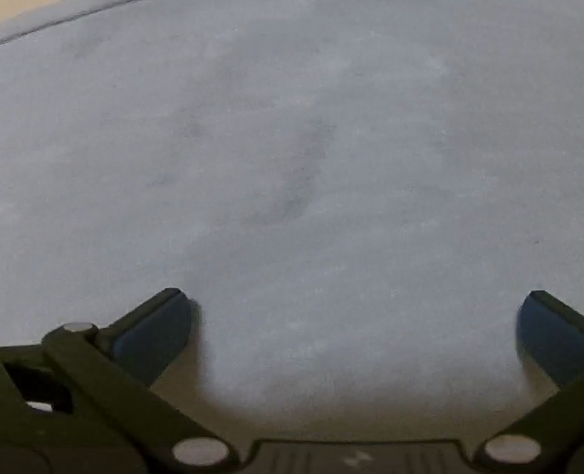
> Looking at this photo, what's the depth of pixel column 211, row 185?
Options: 172 mm | 86 mm | 43 mm
172 mm
> Which of pixel column 206, row 35 or pixel column 285, row 265 is the shorter distance from the camera?
Options: pixel column 285, row 265 | pixel column 206, row 35
pixel column 285, row 265
> how far away is pixel column 230, row 160 from the camera in this shot
Options: 93 mm | 175 mm
175 mm
> Find the depth of pixel column 560, row 161.
Options: 383 mm | 176 mm | 81 mm
176 mm
> Let me check the distance from pixel column 206, row 35 to pixel column 230, row 160.
Options: 57 mm | 30 mm
57 mm
> How far does the camera sit from pixel column 136, row 228?
Options: 166 mm | 594 mm | 314 mm
166 mm
